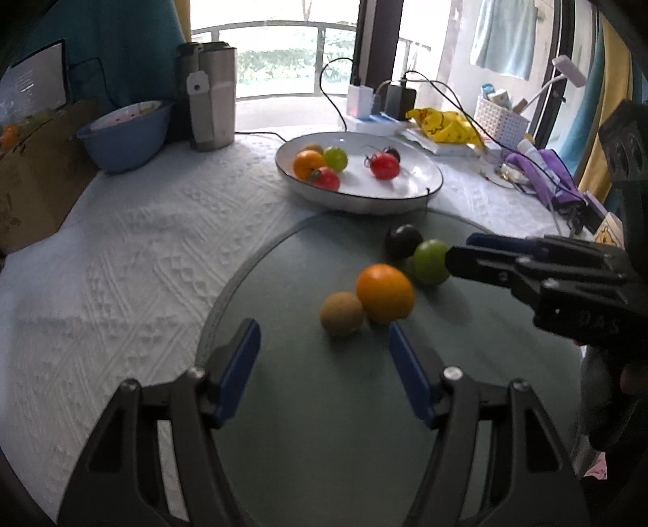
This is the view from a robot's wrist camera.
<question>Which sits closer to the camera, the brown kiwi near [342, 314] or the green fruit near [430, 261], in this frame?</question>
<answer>The brown kiwi</answer>
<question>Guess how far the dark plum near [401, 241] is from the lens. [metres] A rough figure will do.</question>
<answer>0.17m</answer>
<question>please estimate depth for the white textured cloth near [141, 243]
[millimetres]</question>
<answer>178mm</answer>
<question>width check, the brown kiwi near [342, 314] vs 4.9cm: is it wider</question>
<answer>No</answer>
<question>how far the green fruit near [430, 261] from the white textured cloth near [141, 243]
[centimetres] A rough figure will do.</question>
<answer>23cm</answer>
